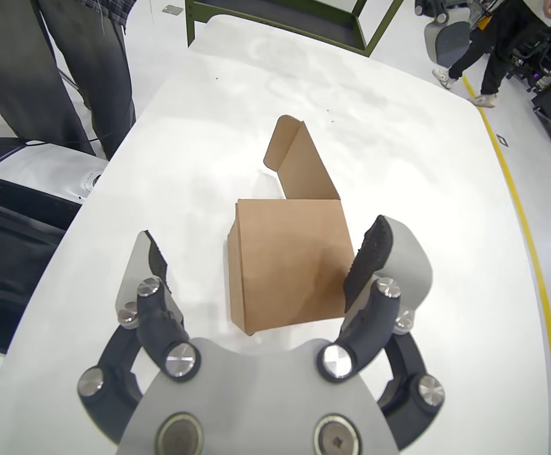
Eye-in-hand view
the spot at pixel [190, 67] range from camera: 30.8 cm
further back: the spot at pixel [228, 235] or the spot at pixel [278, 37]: the spot at pixel [278, 37]
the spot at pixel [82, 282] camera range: 17.7 cm
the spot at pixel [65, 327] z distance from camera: 16.1 cm
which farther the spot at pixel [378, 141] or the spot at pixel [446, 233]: the spot at pixel [378, 141]
